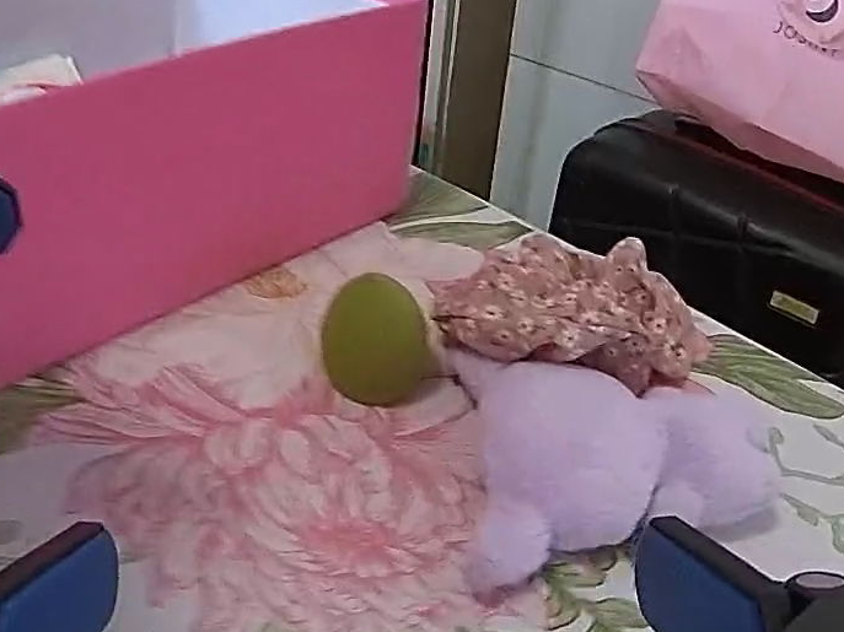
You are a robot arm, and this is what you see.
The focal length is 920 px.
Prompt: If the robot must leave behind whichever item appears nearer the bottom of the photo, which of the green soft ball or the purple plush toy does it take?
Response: The green soft ball.

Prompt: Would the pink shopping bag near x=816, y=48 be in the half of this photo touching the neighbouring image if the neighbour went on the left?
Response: No.

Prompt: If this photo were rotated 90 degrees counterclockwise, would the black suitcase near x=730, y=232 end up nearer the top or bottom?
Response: Top.

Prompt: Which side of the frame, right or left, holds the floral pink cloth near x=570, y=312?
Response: Right.

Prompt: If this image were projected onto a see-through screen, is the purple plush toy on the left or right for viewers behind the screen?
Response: Left.

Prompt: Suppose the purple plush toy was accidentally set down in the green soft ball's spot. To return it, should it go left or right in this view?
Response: Right.

